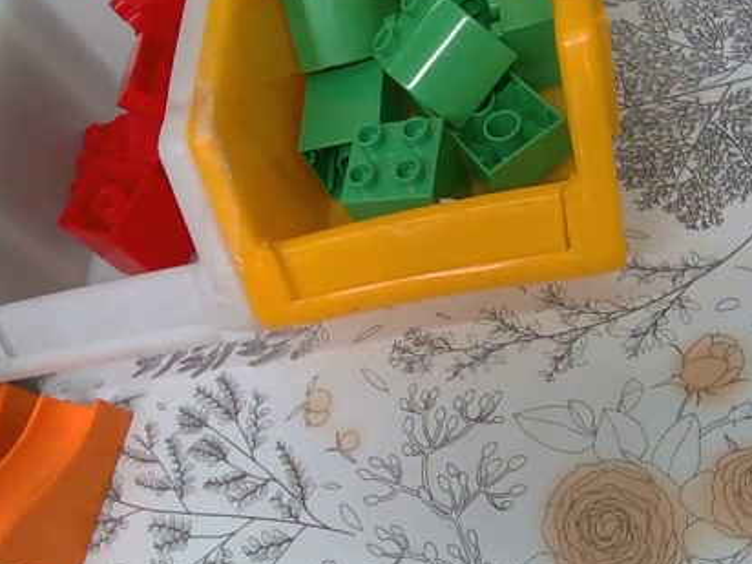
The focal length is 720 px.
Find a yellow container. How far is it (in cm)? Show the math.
Location: (311, 265)
Edge pixels: (191, 118), (613, 92)
Size in pixels = sqrt((613 - 191)**2 + (118 - 92)**2) = 423 px
True size ~ 12.4 cm
Distance = focal length * true size / size in pixels = 720 * 12.4 / 423 = 21.1 cm
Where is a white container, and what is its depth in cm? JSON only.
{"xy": [35, 303], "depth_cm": 25.8}
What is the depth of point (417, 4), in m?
0.238
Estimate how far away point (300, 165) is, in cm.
26.5
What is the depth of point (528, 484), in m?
0.215
